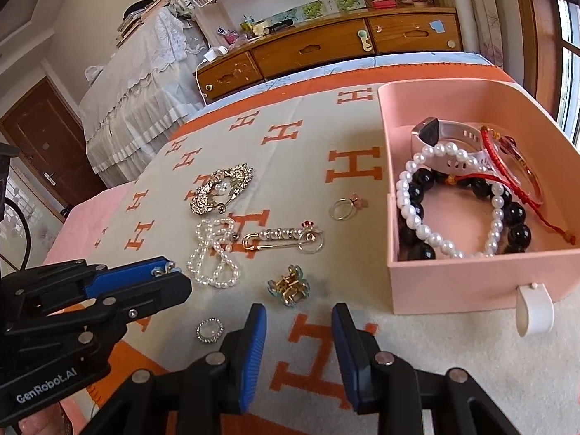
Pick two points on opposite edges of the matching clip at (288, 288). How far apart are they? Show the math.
Actual size ≈ 1.9 cm
Endpoints: (277, 297), (303, 278)
Size in pixels = √((303 − 277)² + (297 − 278)²) = 32 px
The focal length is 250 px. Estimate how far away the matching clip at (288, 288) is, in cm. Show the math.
Depth = focal length × actual size ÷ size in pixels = 250 × 1.9 ÷ 32 = 14.8 cm
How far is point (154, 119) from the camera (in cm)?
112.5
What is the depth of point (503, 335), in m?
0.09
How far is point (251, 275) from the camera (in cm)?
16.9
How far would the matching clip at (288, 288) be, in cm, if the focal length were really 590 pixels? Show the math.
Depth = focal length × actual size ÷ size in pixels = 590 × 1.9 ÷ 32 = 35.0 cm
